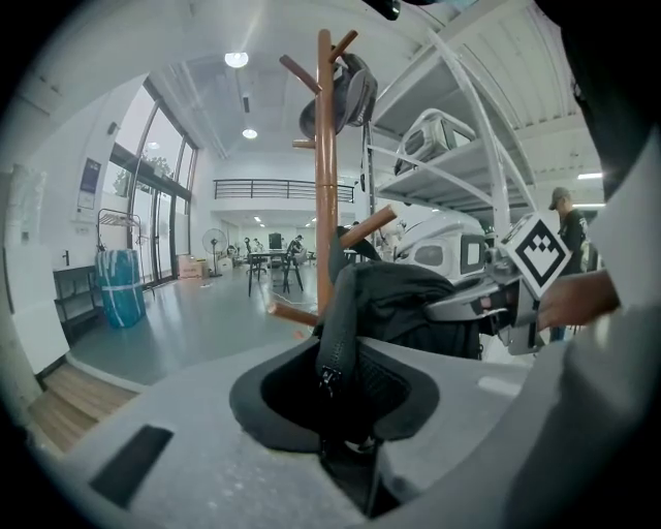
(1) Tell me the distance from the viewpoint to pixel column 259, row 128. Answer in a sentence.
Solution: The z-distance from the camera to pixel column 259, row 128 is 3.9 m.
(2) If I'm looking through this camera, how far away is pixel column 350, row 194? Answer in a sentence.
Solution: Pixel column 350, row 194 is at a depth of 6.0 m.
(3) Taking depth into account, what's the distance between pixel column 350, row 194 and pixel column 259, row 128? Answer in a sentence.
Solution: The distance of pixel column 350, row 194 from pixel column 259, row 128 is about 4.1 m.
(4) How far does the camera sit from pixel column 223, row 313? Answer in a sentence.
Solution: The camera depth at pixel column 223, row 313 is 1.8 m.
